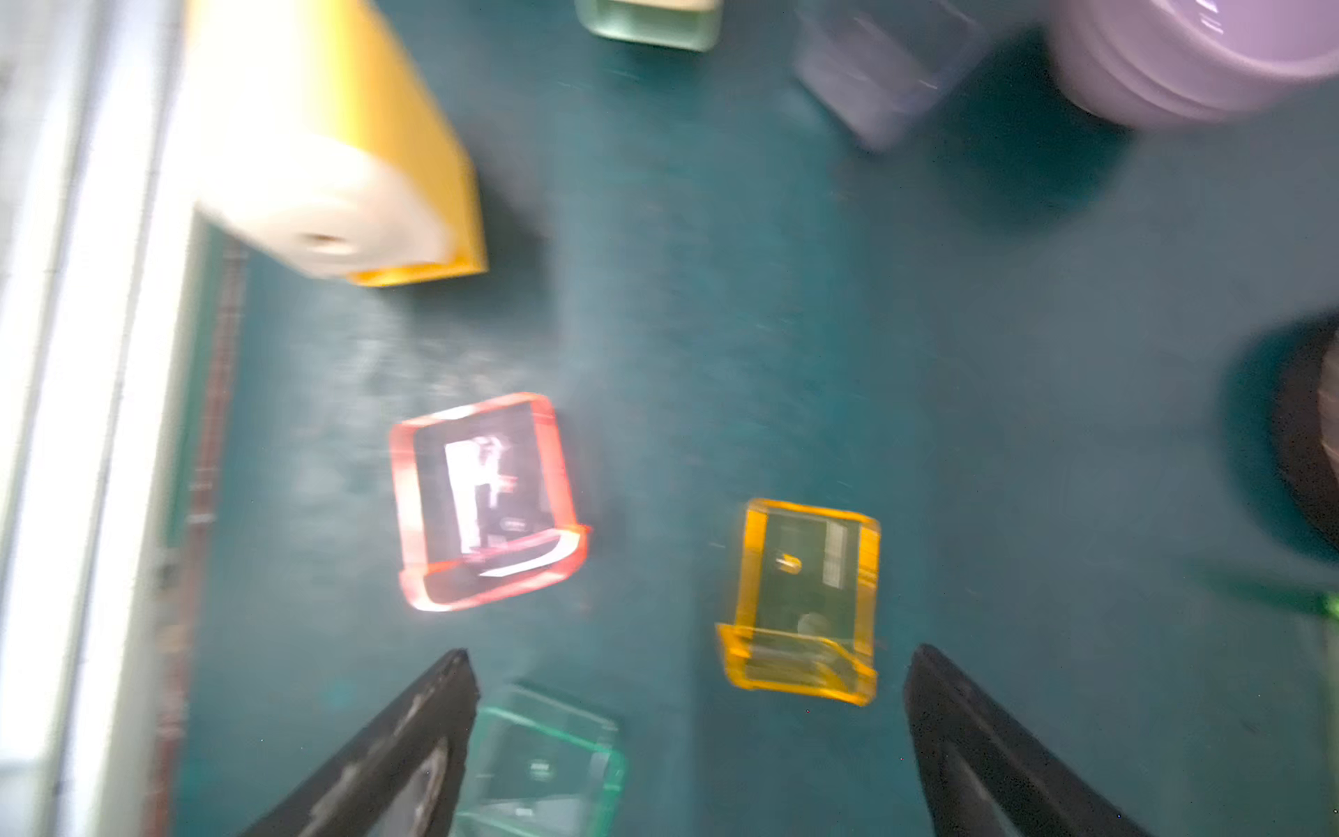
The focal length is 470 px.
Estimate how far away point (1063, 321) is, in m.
0.226
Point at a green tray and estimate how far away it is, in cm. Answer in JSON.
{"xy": [542, 760], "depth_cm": 18.1}
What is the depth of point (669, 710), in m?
0.187
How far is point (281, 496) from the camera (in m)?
0.186
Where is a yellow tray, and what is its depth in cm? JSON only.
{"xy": [803, 600], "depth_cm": 19.7}
